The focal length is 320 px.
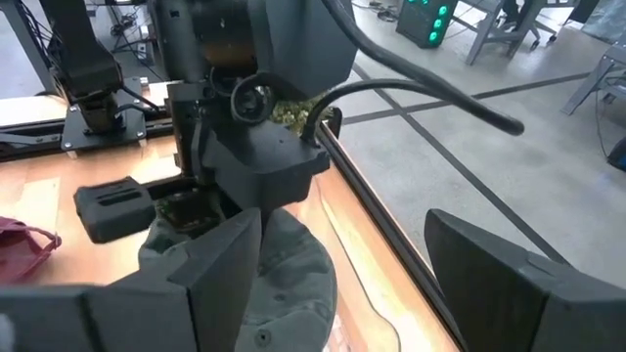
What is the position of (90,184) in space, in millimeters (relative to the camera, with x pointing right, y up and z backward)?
(-350, -17, -499)

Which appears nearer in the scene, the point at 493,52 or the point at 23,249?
the point at 23,249

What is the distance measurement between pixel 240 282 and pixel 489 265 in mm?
63

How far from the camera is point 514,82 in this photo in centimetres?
276.4

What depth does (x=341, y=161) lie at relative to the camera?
1.890 ft

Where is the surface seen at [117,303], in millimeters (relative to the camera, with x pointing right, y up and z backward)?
(-26, -17, -42)

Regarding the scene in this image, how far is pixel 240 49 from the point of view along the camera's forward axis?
16.7 centimetres

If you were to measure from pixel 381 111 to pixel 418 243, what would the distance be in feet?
3.508

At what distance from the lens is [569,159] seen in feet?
6.883

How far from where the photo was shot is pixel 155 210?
19.6 centimetres

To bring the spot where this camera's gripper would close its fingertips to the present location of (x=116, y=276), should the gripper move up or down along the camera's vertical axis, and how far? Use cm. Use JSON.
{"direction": "down", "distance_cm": 11.2}

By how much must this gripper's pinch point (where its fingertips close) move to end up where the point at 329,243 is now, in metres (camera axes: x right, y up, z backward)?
(0.015, -0.084, -0.356)

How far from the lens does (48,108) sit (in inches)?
24.28

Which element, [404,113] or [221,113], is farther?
[404,113]

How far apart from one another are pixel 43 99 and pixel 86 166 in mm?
242

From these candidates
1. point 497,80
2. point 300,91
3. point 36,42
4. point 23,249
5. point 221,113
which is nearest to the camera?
point 300,91

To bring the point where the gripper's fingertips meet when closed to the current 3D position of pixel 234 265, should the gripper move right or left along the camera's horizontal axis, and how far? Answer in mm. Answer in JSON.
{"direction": "left", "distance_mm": 31}

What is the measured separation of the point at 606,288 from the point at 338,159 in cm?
52.3

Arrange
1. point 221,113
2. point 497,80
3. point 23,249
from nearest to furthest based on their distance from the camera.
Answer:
point 221,113 < point 23,249 < point 497,80

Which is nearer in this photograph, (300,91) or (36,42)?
(300,91)

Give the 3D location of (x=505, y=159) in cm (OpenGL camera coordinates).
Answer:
(123.8, 8.7, -202.3)

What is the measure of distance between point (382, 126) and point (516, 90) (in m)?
1.452

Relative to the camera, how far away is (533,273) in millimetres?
64

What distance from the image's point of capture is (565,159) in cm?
209.3

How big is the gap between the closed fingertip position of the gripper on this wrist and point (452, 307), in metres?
0.040

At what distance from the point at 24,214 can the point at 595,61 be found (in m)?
4.628

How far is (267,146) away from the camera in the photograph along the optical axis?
0.199 metres
